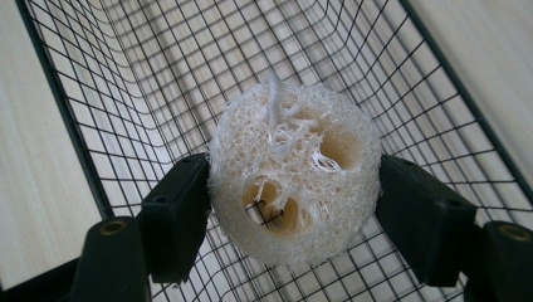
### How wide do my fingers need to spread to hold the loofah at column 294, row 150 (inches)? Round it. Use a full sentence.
The physical width of the loofah at column 294, row 150 comes out to 2 in.

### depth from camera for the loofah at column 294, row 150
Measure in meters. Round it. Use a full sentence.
The depth of the loofah at column 294, row 150 is 0.09 m.

